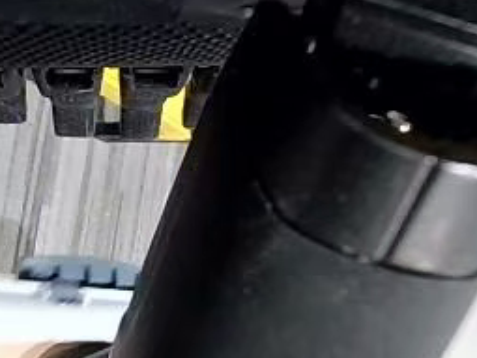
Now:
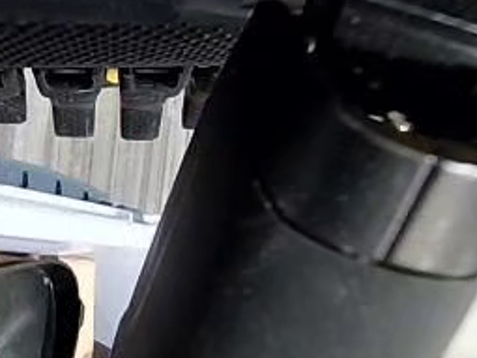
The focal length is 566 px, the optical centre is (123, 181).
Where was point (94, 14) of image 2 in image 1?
on the gripper
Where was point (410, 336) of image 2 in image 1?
on the gripper
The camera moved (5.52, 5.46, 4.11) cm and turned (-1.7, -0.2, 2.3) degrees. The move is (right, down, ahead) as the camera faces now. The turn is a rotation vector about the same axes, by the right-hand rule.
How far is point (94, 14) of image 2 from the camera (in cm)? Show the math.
Match in image 1: it moves with the camera, so can't triangulate
Depth ~ 6.7 cm
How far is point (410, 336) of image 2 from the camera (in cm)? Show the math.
Match in image 1: it moves with the camera, so can't triangulate
Depth ~ 6.3 cm
